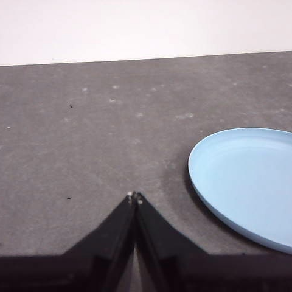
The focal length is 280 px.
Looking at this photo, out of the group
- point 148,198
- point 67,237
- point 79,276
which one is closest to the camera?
point 79,276

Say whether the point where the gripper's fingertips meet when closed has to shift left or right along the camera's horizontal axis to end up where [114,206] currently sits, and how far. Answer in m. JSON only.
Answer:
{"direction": "left", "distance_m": 0.027}

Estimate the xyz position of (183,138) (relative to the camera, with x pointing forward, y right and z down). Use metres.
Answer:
(0.406, 0.055, -0.011)

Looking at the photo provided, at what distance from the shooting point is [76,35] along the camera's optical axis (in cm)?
68.0

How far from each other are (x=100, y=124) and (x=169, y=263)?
1.264 ft

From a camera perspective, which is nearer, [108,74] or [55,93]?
[55,93]

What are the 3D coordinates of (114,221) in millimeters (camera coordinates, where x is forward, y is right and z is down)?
(100, -11, 27)

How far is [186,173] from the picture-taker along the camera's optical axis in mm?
335

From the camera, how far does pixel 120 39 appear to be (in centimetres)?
70.9

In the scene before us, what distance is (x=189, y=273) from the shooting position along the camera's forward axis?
53 mm

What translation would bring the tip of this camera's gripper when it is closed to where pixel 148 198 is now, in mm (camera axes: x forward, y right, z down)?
(163, 8, 29)

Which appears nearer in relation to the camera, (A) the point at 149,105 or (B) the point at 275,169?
(B) the point at 275,169

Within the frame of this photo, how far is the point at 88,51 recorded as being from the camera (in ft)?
2.316

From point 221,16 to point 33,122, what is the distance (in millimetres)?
575

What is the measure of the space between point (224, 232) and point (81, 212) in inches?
5.46

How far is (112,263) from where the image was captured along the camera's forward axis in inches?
2.96

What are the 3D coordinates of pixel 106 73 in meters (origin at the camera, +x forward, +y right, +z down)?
(0.644, -0.092, -0.170)

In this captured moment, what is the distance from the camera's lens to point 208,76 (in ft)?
2.081

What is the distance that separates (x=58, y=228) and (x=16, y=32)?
56.7 cm

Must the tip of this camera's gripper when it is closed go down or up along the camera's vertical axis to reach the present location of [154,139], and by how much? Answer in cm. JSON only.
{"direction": "up", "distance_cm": 3.6}

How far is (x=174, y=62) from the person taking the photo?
2.381 ft

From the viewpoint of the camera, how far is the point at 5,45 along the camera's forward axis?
2.144ft

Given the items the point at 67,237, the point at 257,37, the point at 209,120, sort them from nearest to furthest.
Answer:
1. the point at 67,237
2. the point at 209,120
3. the point at 257,37

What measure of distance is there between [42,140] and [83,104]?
5.21 inches

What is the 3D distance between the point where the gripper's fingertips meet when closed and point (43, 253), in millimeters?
145

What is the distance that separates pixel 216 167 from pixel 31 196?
0.214 metres

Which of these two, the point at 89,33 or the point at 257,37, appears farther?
the point at 257,37
